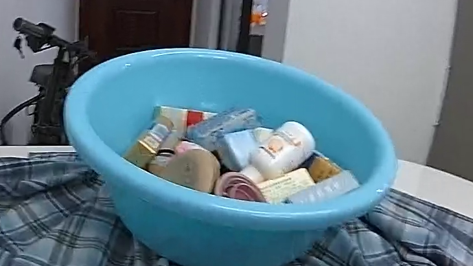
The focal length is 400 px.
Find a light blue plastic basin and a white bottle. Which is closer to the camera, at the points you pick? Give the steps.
Light blue plastic basin: pixel (212, 243), depth ~ 29.4 cm
White bottle: pixel (291, 144), depth ~ 35.4 cm
Depths: 29.4 < 35.4
Closer to the camera: light blue plastic basin
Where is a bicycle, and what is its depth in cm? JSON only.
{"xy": [54, 79], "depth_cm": 112.5}
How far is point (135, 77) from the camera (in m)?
0.44
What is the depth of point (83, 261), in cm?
31.6
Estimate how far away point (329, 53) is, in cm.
162.4
